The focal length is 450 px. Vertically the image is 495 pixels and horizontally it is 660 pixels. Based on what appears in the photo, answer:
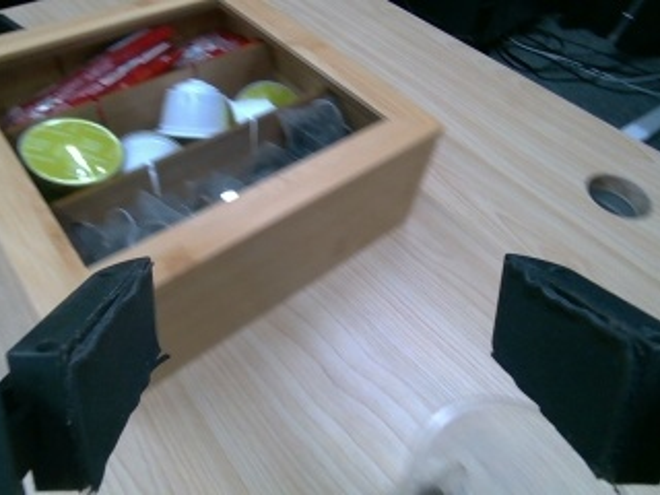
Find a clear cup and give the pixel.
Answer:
[458, 442]

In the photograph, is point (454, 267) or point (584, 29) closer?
point (454, 267)

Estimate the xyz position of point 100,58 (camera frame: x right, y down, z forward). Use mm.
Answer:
(-162, -133, 301)

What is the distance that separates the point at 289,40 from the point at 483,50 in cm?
163.5

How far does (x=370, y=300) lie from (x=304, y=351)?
0.056 m

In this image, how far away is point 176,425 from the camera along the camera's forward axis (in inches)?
8.95

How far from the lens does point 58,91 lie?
11.35 inches

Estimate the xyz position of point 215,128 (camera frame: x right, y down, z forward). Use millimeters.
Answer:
(-73, -76, 281)

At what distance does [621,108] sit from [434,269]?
5.708ft

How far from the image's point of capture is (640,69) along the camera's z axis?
1.849 metres

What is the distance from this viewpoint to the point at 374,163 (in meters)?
0.244

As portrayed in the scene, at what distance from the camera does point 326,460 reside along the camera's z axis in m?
0.229

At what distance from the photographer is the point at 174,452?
0.220 metres

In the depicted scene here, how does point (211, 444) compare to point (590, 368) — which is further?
point (211, 444)

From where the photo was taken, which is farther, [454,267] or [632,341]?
[454,267]

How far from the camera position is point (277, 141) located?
287 millimetres

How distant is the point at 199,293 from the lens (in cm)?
20.6

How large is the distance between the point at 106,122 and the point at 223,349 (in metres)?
0.162
